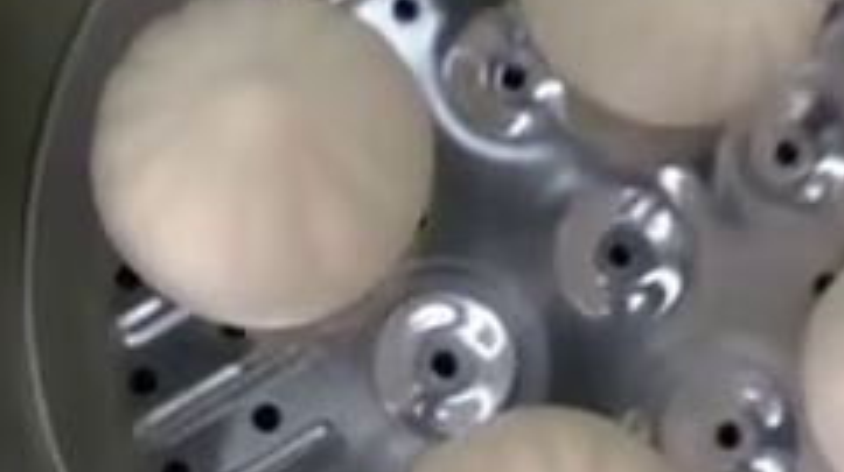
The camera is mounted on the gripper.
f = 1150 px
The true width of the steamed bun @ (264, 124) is 7.3 cm.
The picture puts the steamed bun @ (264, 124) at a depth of 24.0 cm.
